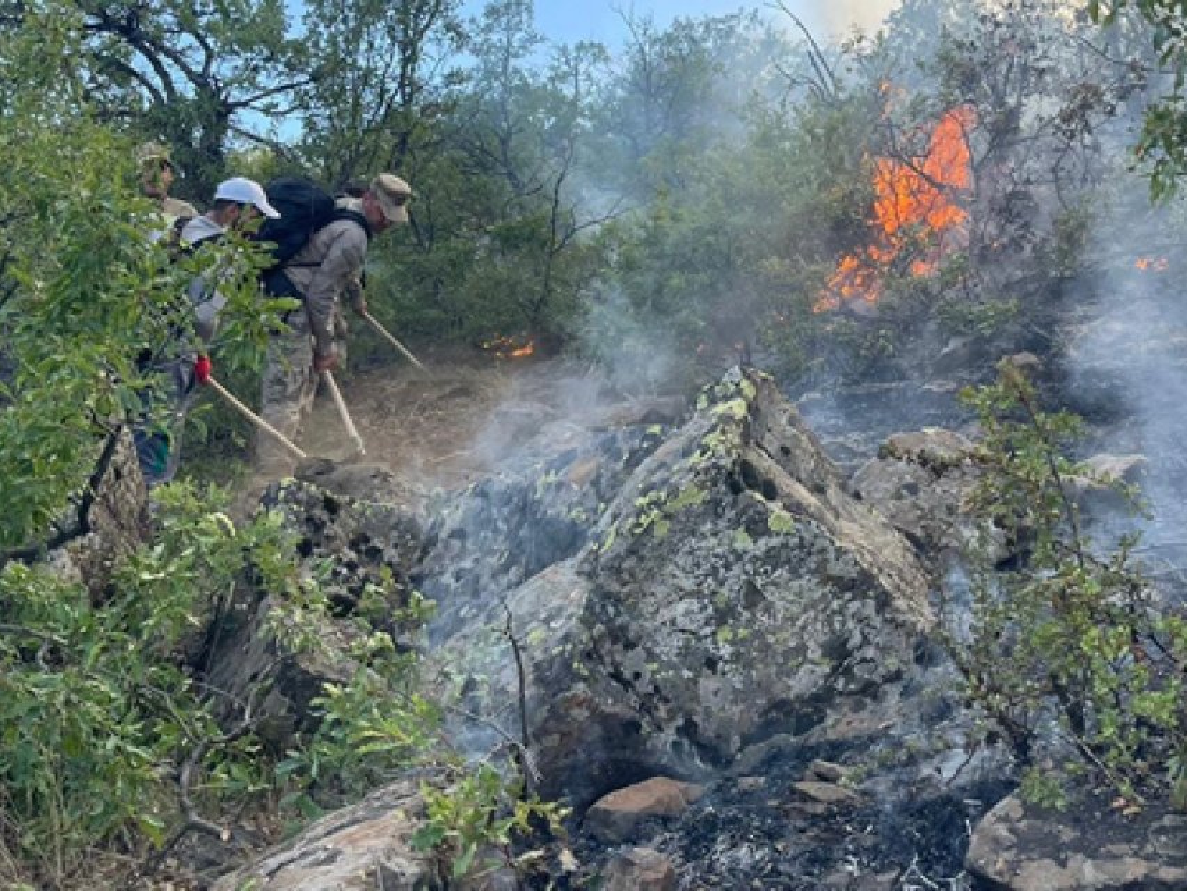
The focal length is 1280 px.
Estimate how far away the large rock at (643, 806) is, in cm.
405.9
